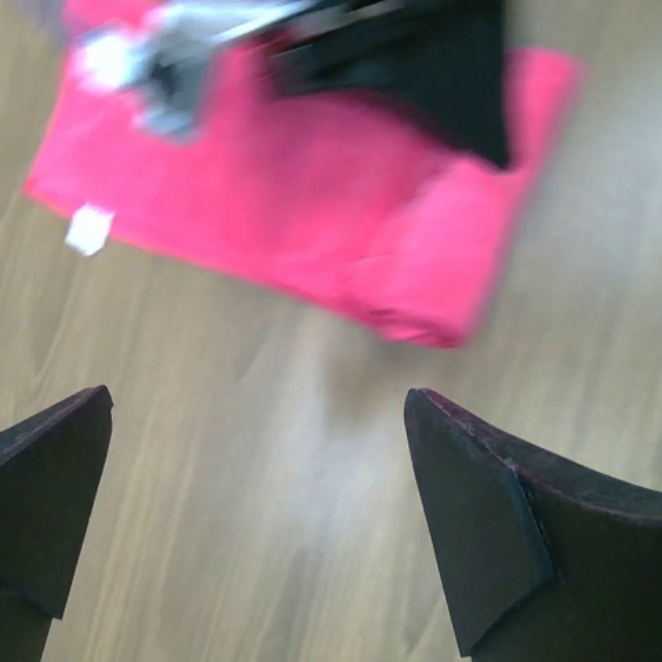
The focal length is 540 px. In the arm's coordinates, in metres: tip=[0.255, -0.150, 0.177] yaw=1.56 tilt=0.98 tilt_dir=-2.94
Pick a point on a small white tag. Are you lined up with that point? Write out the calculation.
Small white tag: pixel (91, 221)
Going straight down, the gripper lands at: (356, 381)
Error right in the picture ~ -0.172 m
Error up in the picture ~ 0.105 m
Picture right, in the arm's axes = (cos(yaw), sin(yaw)) = (cos(1.56), sin(1.56)) = (0.011, 1.000)
Picture up, in the arm's axes = (-sin(yaw), cos(yaw)) = (-1.000, 0.011)
Move = error right * picture right + error up * picture up = -0.172 * (0.011, 1.000) + 0.105 * (-1.000, 0.011) = (-0.107, -0.171) m
New position = tip + move = (0.255, -0.150) + (-0.107, -0.171) = (0.148, -0.321) m
Distance to move = sqrt((-0.107)**2 + (-0.171)**2) = 0.202 m
Lined up (within 0.02 m)? 0.202 >= 0.02, so no
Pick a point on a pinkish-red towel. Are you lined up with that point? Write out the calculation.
Pinkish-red towel: pixel (316, 199)
Going straight down, the gripper lands at: (356, 381)
Error right in the picture ~ -0.020 m
Error up in the picture ~ 0.105 m
Picture right, in the arm's axes = (cos(yaw), sin(yaw)) = (cos(1.56), sin(1.56)) = (0.011, 1.000)
Picture up, in the arm's axes = (-sin(yaw), cos(yaw)) = (-1.000, 0.011)
Move = error right * picture right + error up * picture up = -0.020 * (0.011, 1.000) + 0.105 * (-1.000, 0.011) = (-0.105, -0.019) m
New position = tip + move = (0.255, -0.150) + (-0.105, -0.019) = (0.150, -0.169) m
Distance to move = sqrt((-0.105)**2 + (-0.019)**2) = 0.107 m
Lined up (within 0.02 m)? 0.107 >= 0.02, so no
